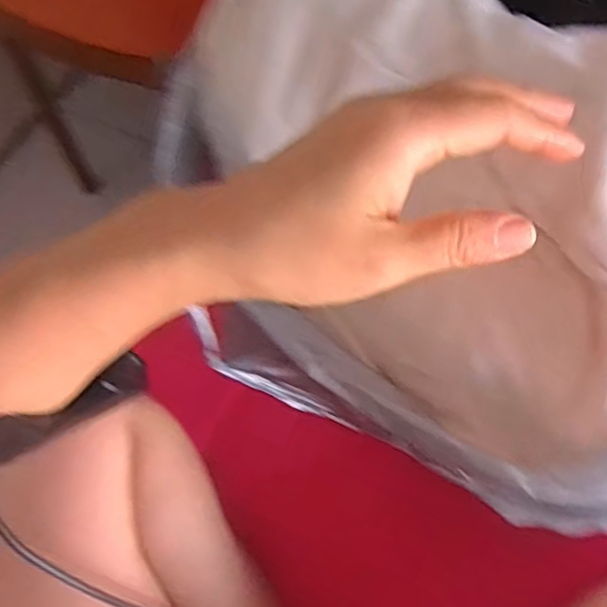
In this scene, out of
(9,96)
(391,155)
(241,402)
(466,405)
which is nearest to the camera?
(391,155)

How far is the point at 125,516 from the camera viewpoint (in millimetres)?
486

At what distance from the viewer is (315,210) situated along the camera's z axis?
0.701 ft

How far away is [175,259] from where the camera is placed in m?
0.22

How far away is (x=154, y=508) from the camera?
1.622 feet

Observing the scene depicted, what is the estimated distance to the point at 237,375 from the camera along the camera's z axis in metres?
0.38

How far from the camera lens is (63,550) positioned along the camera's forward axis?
0.47m

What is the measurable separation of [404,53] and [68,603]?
1.406ft

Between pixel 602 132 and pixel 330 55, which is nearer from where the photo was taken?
pixel 602 132

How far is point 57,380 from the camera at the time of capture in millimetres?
261

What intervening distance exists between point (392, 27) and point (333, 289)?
0.21 meters

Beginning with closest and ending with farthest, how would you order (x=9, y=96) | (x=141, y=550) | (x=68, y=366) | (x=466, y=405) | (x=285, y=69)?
(x=68, y=366) < (x=466, y=405) < (x=285, y=69) < (x=141, y=550) < (x=9, y=96)

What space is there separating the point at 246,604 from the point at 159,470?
0.12m

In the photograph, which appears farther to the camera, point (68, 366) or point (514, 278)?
point (514, 278)

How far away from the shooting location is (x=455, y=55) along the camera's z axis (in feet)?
1.17

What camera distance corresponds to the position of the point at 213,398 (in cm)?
61.4

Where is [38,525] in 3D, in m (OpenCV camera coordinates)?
(-0.183, 0.157, 0.475)

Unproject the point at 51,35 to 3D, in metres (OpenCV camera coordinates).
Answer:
(-0.526, -0.568, 1.482)

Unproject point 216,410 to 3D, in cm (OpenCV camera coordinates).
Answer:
(-7.8, 10.0, 61.2)

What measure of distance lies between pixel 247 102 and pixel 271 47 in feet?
0.12

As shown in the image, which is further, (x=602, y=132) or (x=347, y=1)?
(x=347, y=1)

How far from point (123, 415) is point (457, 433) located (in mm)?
269

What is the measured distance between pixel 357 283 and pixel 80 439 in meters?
0.34
